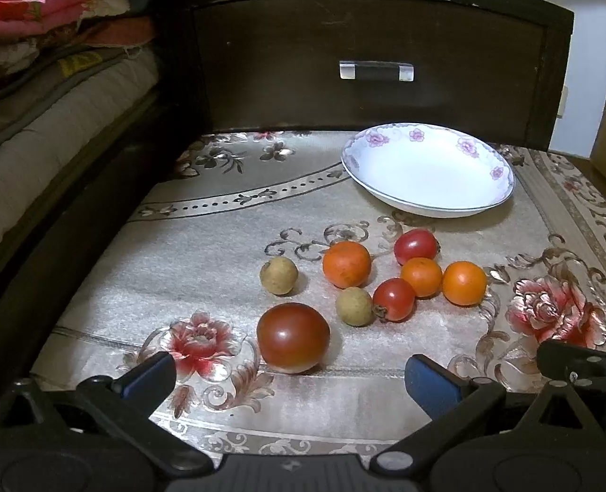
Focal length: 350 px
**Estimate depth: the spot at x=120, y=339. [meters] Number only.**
0.219

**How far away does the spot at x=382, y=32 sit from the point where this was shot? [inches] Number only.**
14.0

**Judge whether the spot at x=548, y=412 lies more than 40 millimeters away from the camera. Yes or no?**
yes

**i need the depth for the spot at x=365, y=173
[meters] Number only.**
0.351

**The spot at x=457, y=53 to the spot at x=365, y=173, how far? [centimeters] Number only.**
20.9

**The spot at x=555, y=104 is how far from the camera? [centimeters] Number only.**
36.5

